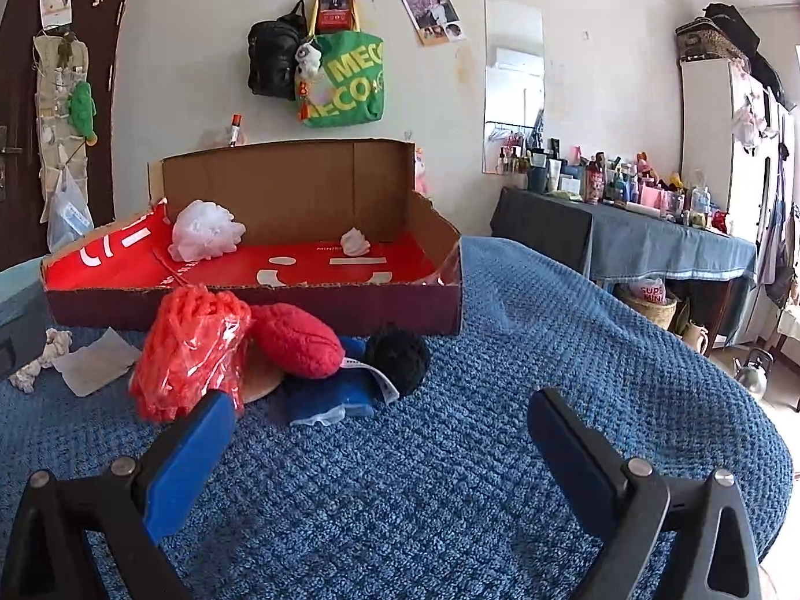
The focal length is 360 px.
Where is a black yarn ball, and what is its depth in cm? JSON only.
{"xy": [400, 354], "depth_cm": 18.1}
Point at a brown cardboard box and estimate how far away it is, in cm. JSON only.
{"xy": [297, 195], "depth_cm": 45.1}
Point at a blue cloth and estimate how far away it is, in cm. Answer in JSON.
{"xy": [422, 519], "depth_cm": 11.1}
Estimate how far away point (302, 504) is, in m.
0.116
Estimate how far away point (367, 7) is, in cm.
114.7
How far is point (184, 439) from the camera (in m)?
0.075
